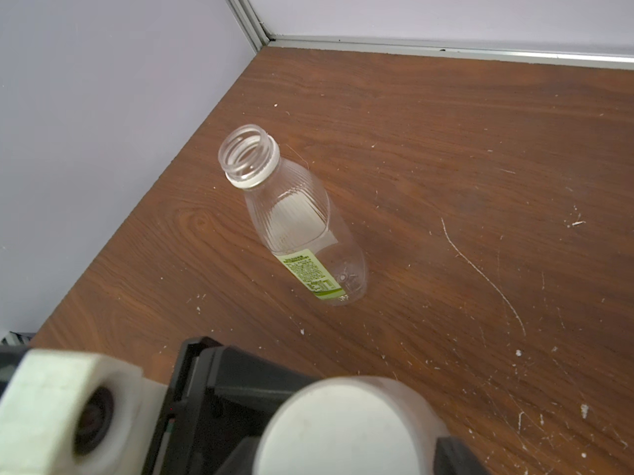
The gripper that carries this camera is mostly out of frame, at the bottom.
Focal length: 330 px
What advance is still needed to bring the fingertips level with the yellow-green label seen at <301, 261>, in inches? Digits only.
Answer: 7.7
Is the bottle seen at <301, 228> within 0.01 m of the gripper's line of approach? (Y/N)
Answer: N
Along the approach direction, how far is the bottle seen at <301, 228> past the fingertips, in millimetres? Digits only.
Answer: 187
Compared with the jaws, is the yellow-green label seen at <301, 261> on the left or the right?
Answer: left
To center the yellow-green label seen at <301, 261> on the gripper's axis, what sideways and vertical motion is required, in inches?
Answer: 1.2 left, 1.4 down
